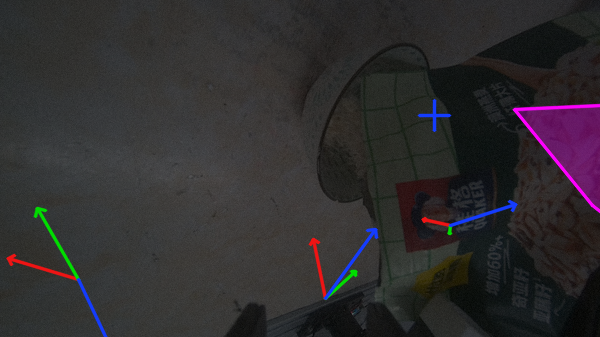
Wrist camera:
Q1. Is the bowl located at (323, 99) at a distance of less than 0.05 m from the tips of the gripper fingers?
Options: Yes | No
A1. No

